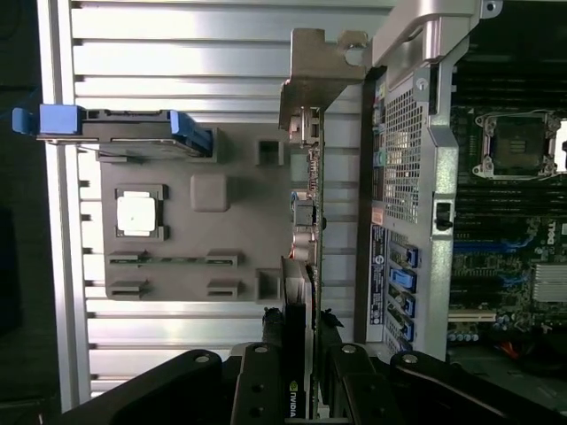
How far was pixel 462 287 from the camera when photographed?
40.9cm

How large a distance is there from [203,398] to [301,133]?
0.10 metres

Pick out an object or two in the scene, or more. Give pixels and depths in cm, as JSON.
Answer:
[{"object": "silver bracket", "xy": [314, 71], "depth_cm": 10.7}]

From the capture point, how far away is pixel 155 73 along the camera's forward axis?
396 mm

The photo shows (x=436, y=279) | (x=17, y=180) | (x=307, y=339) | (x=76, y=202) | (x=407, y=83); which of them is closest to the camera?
(x=307, y=339)

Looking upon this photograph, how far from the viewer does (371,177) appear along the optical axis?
395 millimetres

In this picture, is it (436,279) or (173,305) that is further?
(173,305)

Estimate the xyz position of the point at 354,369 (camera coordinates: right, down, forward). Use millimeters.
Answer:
(20, 42, 95)

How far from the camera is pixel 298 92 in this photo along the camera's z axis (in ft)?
0.40

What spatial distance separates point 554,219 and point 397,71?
26.3 cm

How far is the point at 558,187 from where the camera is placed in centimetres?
39.8

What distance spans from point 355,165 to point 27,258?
1.35 m

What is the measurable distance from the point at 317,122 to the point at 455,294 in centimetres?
35.7

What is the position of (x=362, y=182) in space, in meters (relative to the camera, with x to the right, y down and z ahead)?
(0.091, -0.038, 0.397)

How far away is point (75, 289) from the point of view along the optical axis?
1.373 feet

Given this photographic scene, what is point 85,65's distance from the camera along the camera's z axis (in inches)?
15.53

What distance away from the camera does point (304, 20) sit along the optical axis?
39.2cm

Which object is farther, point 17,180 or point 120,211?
point 17,180
